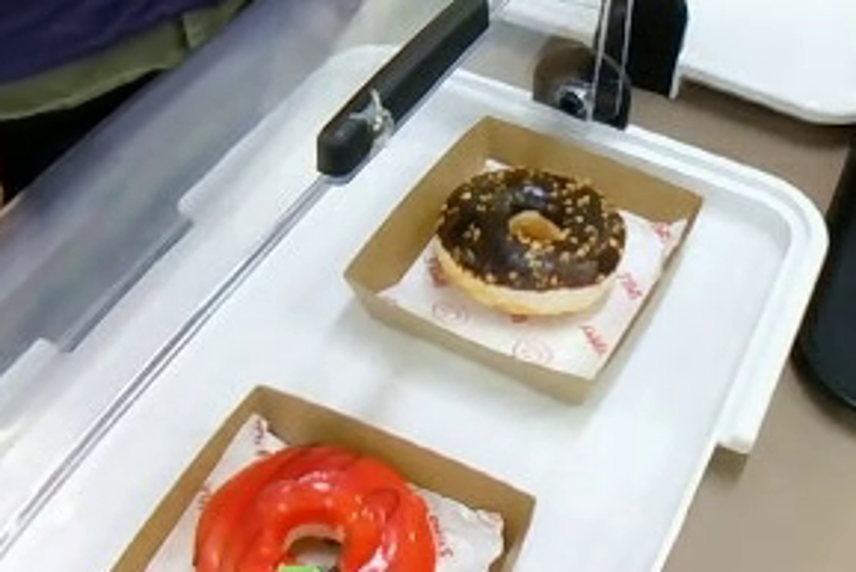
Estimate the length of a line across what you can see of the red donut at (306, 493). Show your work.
Real size: about 9.3 cm
Opposite edges: (196, 533), (435, 561)
Size in pixels = sqrt((435 - 196)^2 + (561 - 533)^2) = 241 px
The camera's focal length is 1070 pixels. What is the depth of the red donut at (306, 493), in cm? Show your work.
Depth = focal length * real size / size in pixels = 1070 * 9.3 / 241 = 41.3 cm
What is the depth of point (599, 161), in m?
0.576
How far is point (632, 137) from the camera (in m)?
0.599
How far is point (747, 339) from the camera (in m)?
0.527
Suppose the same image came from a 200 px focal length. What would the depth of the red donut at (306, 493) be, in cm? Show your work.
Depth = focal length * real size / size in pixels = 200 * 9.3 / 241 = 7.7 cm
